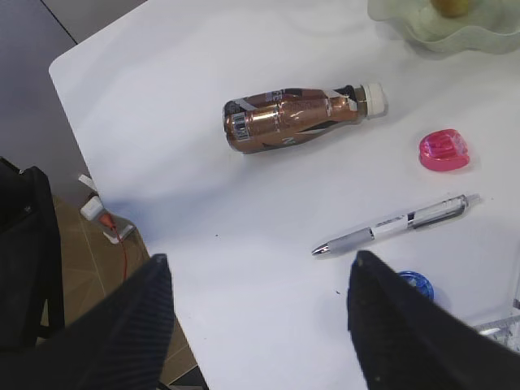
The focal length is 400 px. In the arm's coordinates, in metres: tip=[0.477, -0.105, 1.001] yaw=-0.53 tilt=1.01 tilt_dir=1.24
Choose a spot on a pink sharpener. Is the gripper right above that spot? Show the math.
Pink sharpener: pixel (443, 149)
Spot straight below the gripper: (342, 361)
Error right in the picture ≈ 0.112 m
Error up in the picture ≈ 0.170 m
Picture right, in the arm's axes = (cos(yaw), sin(yaw)) = (cos(-0.53), sin(-0.53)) = (0.863, -0.506)
Picture up, in the arm's axes = (-sin(yaw), cos(yaw)) = (0.506, 0.863)
Move = error right × picture right + error up × picture up = 0.112 × (0.863, -0.506) + 0.170 × (0.506, 0.863) = (0.183, 0.090) m
New position = tip + move = (0.477, -0.105) + (0.183, 0.090) = (0.660, -0.015) m
Length of the move = √(0.183² + 0.090²) = 0.204 m
Lined up (within 0.02 m)? 0.204 ≥ 0.02, so no
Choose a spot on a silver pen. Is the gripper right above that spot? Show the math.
Silver pen: pixel (452, 207)
Spot straight below the gripper: (342, 361)
Error right in the picture ≈ 0.106 m
Error up in the picture ≈ 0.113 m
Picture right, in the arm's axes = (cos(yaw), sin(yaw)) = (cos(-0.53), sin(-0.53)) = (0.863, -0.506)
Picture up, in the arm's axes = (-sin(yaw), cos(yaw)) = (0.506, 0.863)
Move = error right × picture right + error up × picture up = 0.106 × (0.863, -0.506) + 0.113 × (0.506, 0.863) = (0.149, 0.044) m
New position = tip + move = (0.477, -0.105) + (0.149, 0.044) = (0.626, -0.061) m
Length of the move = √(0.149² + 0.044²) = 0.155 m
Lined up (within 0.02 m)? 0.155 ≥ 0.02, so no
